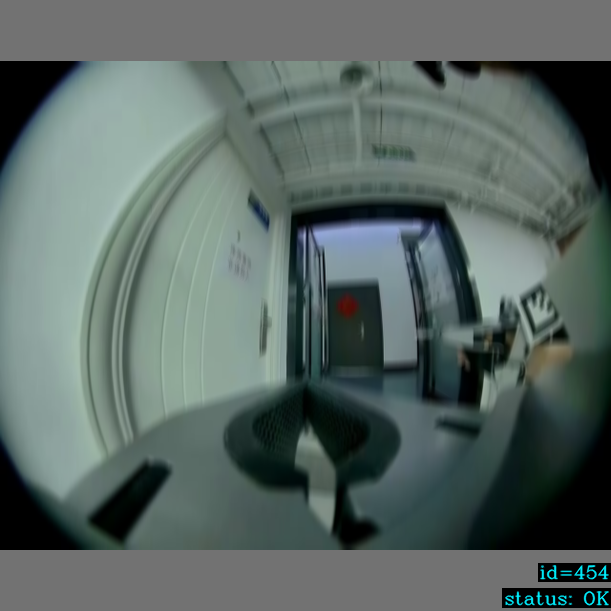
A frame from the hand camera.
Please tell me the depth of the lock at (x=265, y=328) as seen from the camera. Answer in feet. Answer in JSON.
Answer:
{"estimate_ft": 3.2}
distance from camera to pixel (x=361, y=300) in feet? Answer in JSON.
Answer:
{"estimate_ft": 12.3}
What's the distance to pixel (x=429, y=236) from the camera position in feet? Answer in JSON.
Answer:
{"estimate_ft": 4.7}
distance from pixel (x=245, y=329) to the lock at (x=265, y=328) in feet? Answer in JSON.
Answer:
{"estimate_ft": 0.7}
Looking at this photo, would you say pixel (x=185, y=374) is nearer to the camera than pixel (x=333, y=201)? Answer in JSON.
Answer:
{"estimate": true}
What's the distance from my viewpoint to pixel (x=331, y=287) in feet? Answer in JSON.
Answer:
{"estimate_ft": 13.3}
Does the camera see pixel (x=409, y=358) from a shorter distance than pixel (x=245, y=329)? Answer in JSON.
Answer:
{"estimate": false}
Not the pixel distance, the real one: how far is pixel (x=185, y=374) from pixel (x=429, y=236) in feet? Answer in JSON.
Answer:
{"estimate_ft": 8.5}
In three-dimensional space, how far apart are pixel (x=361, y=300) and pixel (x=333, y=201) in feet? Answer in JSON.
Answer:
{"estimate_ft": 9.2}
